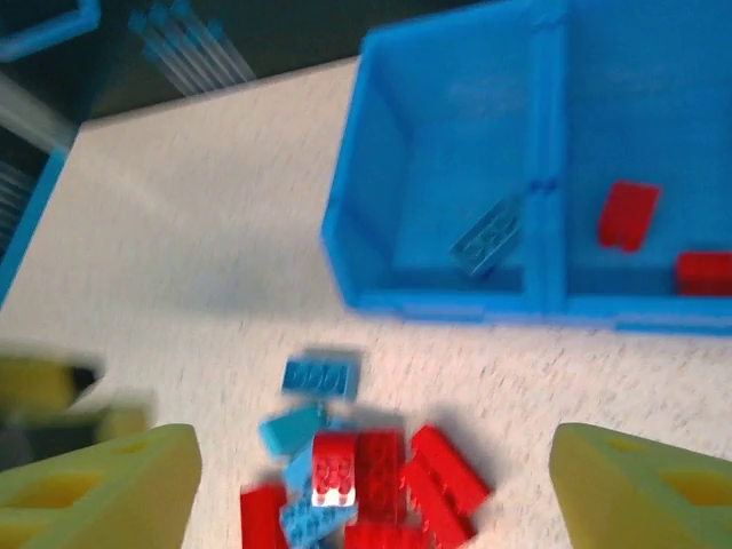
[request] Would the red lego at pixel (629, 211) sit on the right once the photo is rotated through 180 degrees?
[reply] No
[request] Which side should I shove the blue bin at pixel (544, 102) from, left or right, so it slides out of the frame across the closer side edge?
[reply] Left
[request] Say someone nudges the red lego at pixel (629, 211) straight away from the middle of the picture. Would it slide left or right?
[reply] Right
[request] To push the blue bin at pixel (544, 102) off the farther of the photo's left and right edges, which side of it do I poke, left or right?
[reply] Right
